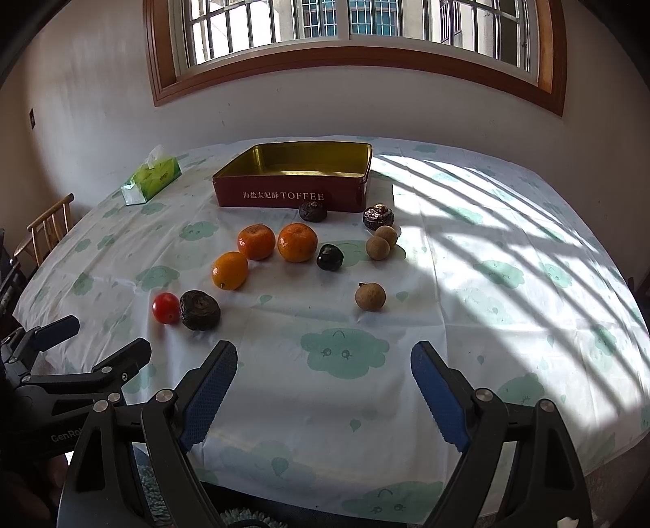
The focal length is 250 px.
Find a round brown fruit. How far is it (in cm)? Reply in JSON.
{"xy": [371, 295], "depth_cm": 20.2}
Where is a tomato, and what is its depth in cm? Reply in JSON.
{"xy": [165, 307], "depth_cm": 20.0}
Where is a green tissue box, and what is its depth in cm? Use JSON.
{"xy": [147, 182], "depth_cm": 41.3}
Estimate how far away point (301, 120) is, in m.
0.70
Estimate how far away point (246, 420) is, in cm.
15.0
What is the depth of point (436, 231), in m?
0.29
